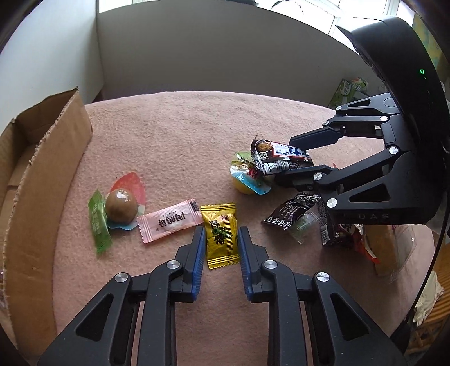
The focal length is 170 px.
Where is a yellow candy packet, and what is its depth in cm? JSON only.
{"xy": [221, 234], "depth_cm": 11.9}
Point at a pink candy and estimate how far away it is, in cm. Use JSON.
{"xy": [169, 222], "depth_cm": 12.0}
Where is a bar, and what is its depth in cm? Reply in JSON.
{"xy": [281, 157], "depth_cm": 14.3}
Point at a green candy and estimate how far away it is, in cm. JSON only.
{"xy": [98, 225], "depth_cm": 10.2}
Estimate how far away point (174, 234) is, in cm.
12.0
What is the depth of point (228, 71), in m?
0.568
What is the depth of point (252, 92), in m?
0.668
